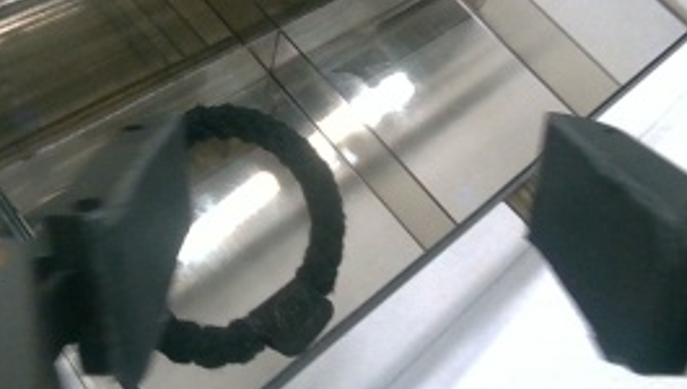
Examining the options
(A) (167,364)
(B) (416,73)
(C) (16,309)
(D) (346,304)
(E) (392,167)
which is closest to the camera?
(C) (16,309)

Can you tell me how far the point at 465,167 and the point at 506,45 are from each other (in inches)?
3.14

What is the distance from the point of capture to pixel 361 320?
0.196m

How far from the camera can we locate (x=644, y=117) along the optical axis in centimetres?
27.4

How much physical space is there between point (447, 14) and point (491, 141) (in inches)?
2.96

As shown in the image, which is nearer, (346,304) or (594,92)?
(346,304)

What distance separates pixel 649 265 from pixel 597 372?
0.149 meters

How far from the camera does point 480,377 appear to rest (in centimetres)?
19.5

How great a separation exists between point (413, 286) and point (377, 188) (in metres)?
0.042

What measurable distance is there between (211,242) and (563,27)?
213mm

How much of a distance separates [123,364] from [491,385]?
14.8 cm

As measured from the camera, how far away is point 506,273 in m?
0.217

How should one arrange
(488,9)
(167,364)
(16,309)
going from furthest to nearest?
(488,9) → (167,364) → (16,309)

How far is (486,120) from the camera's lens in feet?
0.828

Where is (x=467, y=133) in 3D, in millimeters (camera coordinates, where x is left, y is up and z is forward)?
(-54, 26, 247)

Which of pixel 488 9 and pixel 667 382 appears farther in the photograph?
pixel 488 9

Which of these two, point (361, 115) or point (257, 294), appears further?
point (361, 115)

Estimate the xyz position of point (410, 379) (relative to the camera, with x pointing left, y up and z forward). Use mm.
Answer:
(-23, -63, 190)

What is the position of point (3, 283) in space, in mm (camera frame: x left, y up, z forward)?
(42, -11, 67)

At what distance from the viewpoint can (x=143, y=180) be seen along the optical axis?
86 millimetres

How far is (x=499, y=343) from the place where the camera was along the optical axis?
0.664 ft

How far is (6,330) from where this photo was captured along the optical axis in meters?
0.061

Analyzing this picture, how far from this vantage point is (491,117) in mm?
254
